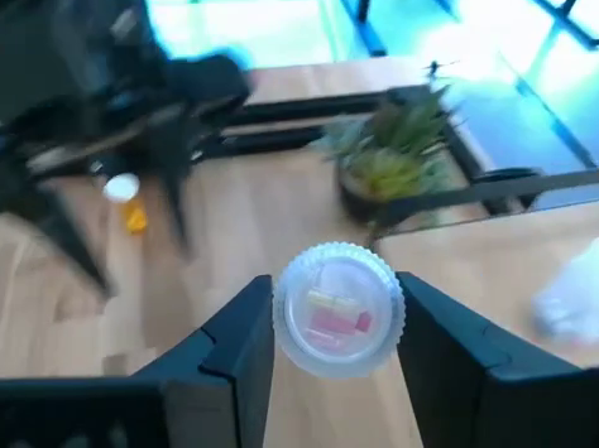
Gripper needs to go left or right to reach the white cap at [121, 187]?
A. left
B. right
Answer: A. left
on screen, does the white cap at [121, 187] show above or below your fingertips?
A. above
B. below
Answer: A. above
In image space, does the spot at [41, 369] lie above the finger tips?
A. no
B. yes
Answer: A. no
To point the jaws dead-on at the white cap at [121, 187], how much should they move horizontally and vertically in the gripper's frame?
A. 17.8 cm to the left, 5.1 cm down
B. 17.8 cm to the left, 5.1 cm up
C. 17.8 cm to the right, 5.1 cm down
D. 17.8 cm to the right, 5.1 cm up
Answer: A. 17.8 cm to the left, 5.1 cm down
